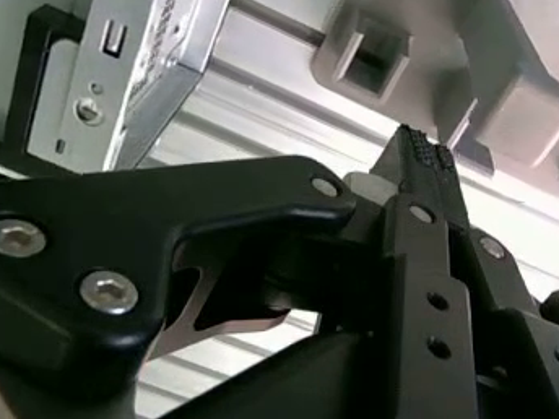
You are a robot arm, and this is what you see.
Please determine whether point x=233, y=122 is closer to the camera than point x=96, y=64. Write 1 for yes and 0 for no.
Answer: 0
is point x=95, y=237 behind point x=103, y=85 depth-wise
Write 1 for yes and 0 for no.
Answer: 0
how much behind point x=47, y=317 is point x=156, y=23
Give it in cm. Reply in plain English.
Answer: I'd say 13.2 centimeters.
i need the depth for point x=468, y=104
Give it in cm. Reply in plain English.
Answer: 32.0 centimeters from the camera.
